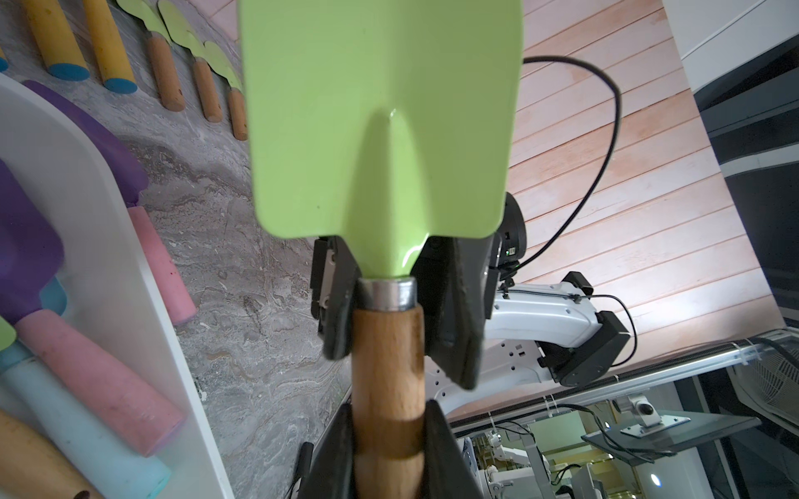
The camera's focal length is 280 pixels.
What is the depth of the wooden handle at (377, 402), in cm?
7.7
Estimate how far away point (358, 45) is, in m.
0.060
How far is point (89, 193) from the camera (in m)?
0.180
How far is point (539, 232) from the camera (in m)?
0.708
